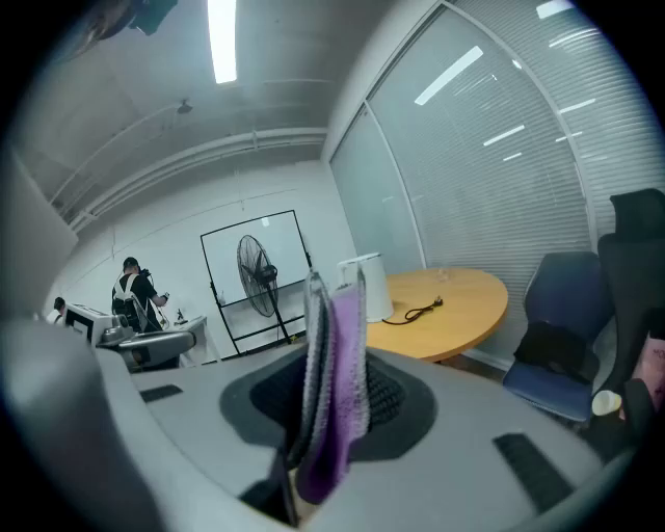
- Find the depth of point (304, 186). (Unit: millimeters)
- 2210 mm
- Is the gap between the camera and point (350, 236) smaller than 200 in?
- Yes
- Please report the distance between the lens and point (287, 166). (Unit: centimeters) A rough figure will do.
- 217 cm
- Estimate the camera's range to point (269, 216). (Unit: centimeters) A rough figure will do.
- 183 cm
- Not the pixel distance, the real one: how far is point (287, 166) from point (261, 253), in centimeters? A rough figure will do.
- 173 cm
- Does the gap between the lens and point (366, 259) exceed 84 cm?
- No
